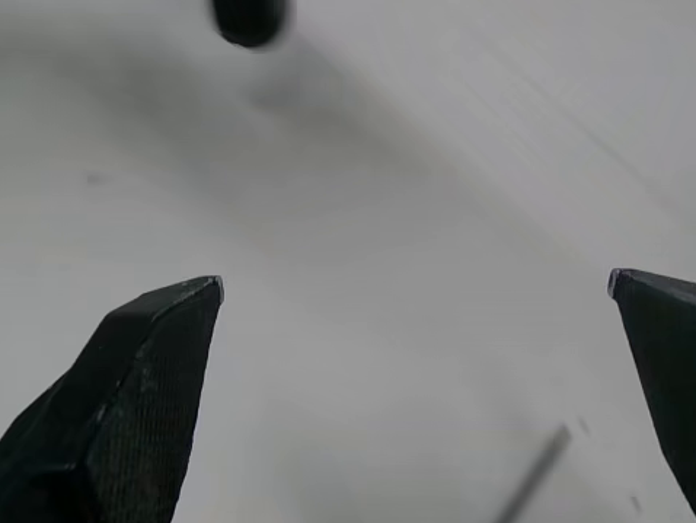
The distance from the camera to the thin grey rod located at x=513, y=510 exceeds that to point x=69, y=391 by 12 cm.
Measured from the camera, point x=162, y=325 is 8 cm away.
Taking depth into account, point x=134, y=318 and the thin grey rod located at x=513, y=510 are 16 cm apart.
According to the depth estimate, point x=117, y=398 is 6 cm from the camera.
